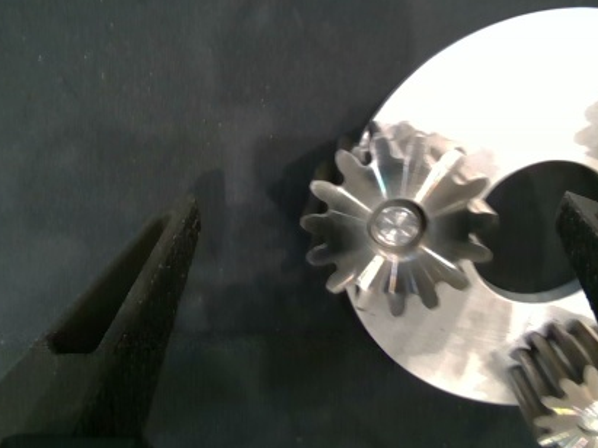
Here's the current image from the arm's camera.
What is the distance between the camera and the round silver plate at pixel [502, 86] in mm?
136

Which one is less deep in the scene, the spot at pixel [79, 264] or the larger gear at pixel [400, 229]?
larger gear at pixel [400, 229]

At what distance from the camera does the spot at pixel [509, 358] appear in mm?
164

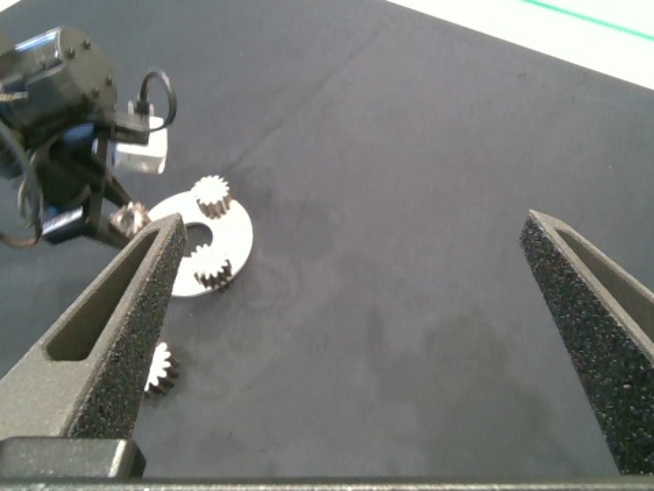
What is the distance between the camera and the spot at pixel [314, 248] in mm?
505

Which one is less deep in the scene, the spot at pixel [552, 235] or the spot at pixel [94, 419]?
spot at pixel [94, 419]

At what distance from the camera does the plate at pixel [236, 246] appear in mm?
500

